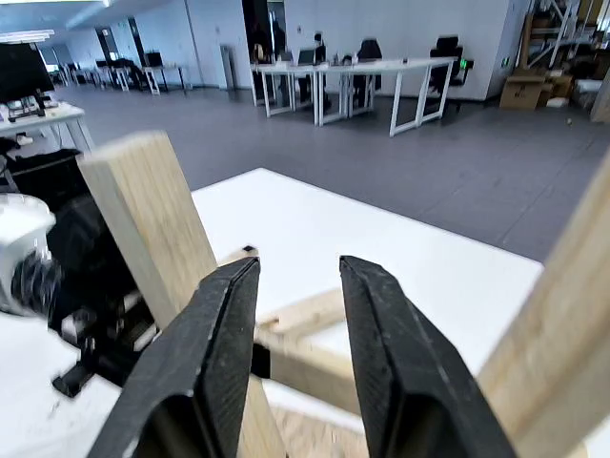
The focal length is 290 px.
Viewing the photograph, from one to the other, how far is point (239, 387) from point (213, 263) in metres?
0.082

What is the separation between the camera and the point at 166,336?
0.062 metres

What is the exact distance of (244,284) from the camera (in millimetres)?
77

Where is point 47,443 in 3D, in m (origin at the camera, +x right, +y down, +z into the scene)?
(-0.223, 0.171, 0.245)

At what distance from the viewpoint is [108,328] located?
157mm

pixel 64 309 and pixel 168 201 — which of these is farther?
pixel 64 309

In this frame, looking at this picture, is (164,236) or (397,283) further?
(164,236)

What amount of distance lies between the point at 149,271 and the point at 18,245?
9.8 centimetres

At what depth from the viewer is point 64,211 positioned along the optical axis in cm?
13.5

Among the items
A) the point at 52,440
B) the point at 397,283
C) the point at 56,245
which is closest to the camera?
the point at 397,283

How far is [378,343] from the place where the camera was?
0.061m

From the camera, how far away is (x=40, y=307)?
0.527 feet

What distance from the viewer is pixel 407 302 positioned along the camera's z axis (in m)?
0.067

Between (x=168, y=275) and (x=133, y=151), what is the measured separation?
0.166 ft

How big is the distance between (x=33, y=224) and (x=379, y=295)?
0.195 metres

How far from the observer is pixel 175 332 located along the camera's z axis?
0.062 meters

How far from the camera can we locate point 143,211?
0.112 metres

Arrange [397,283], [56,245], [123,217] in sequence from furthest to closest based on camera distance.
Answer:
[56,245] → [123,217] → [397,283]

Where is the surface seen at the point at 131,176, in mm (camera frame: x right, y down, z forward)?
(-64, -26, 107)

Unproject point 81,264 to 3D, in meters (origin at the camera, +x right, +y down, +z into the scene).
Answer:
(-0.109, 0.009, 0.142)

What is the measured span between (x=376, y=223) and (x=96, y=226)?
0.434 m

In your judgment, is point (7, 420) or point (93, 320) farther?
point (7, 420)

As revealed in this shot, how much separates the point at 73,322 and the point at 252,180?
1.961ft
